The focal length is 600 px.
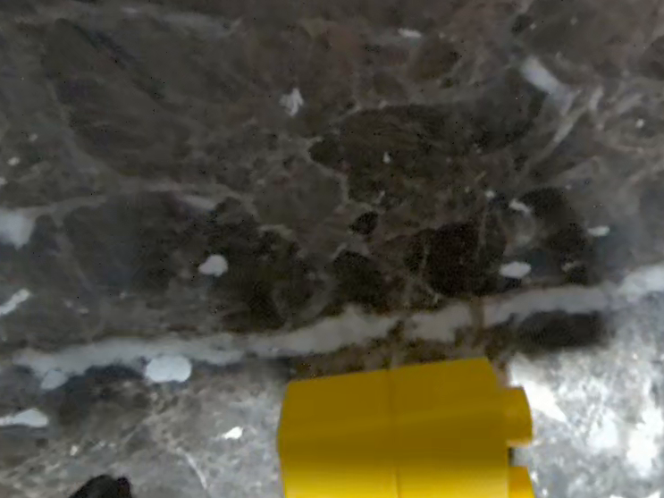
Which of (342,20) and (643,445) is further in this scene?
(643,445)

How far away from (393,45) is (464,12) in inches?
0.51

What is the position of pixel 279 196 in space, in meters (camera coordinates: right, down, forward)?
(-0.009, -0.009, 0.108)

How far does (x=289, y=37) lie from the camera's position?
0.098 m

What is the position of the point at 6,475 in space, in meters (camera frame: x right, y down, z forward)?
(-0.059, 0.038, 0.129)

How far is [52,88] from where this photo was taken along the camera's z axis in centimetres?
10.4

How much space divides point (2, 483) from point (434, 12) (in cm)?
11.4

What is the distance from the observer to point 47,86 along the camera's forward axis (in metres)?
0.104

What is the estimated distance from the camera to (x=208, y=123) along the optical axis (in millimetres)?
104

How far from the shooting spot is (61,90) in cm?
10.4

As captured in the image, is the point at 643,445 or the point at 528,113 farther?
the point at 643,445

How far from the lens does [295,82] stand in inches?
3.97

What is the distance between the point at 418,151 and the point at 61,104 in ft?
0.196

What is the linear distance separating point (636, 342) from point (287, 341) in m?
0.067

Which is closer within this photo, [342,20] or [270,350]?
[342,20]

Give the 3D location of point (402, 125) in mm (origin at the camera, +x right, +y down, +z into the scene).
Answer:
(12, -20, 102)

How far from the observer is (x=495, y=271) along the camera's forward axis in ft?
0.363

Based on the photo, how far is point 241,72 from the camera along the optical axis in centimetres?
10.1

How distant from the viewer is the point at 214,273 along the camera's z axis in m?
0.113

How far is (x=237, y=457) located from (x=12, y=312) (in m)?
0.047
